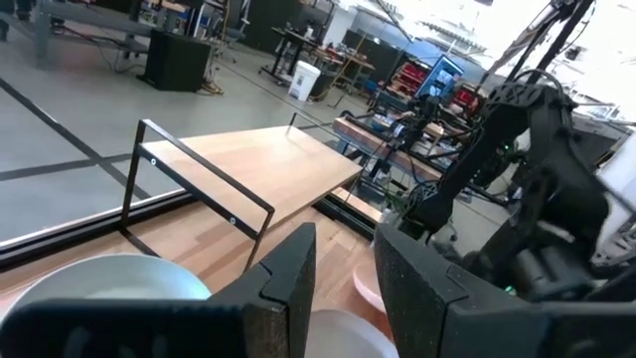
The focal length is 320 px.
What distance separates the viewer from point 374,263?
0.678 m

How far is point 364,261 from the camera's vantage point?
0.672 meters

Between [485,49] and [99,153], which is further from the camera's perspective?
[485,49]

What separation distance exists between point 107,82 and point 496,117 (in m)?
3.578

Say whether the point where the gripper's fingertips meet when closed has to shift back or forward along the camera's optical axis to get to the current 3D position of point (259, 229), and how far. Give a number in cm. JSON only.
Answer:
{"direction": "forward", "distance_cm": 24.5}

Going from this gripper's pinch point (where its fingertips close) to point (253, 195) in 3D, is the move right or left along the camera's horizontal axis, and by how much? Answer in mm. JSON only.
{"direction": "left", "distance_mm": 80}

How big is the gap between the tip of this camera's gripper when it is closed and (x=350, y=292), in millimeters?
488

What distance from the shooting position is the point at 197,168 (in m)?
0.410

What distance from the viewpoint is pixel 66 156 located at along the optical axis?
1.890 meters

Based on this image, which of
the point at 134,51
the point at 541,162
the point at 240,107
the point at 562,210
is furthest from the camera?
the point at 240,107

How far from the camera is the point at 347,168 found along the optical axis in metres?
0.672

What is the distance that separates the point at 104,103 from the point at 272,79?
3.171m

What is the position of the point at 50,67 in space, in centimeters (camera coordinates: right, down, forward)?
(-241.0, -102.2, 284.2)

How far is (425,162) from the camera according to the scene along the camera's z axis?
1.785 meters

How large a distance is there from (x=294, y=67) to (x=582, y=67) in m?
3.974

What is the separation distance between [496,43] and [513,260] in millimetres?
5049

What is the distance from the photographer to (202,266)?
47.2cm

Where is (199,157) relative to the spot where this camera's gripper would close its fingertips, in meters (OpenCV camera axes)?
(-0.146, -0.046, 0.252)

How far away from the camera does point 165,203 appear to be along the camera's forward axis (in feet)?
1.751

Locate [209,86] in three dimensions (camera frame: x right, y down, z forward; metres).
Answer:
(-1.374, -1.184, 3.975)

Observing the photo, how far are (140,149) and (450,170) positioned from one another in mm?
545

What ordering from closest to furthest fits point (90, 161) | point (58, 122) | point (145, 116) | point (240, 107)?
point (90, 161) → point (58, 122) → point (145, 116) → point (240, 107)

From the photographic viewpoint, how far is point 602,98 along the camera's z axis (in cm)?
405.2

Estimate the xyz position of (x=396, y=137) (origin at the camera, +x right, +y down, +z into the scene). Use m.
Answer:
(0.436, -0.252, 1.850)

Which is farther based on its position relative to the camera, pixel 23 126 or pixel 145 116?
pixel 145 116

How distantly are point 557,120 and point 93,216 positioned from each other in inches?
25.52

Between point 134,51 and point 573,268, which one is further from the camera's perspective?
point 134,51
